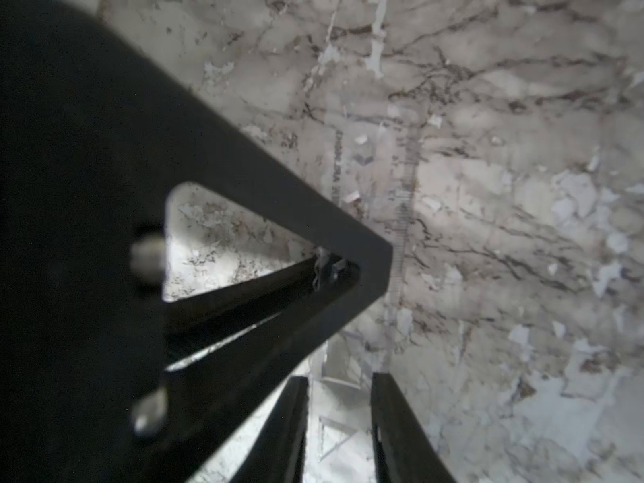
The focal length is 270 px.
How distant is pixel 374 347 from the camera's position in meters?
0.100

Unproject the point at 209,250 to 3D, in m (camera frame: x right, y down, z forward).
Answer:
(-0.049, 0.004, 0.120)

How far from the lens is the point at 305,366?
0.109 metres

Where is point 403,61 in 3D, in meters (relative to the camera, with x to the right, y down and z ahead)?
(0.027, -0.056, 0.088)

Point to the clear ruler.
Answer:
(376, 176)

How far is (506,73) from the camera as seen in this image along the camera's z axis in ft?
0.260

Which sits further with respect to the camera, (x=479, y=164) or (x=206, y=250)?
(x=206, y=250)

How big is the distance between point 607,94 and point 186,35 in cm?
14.8

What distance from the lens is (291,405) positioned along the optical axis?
0.078 meters

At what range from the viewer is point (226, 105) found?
0.110 m

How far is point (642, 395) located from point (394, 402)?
73mm

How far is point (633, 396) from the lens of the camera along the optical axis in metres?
0.076

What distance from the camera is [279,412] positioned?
0.247ft

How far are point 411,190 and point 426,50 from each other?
0.042 metres

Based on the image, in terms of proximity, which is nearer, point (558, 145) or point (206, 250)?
point (558, 145)

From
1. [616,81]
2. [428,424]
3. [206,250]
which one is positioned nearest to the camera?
[616,81]

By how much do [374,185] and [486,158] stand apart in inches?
1.40

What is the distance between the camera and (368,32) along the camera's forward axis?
0.298ft
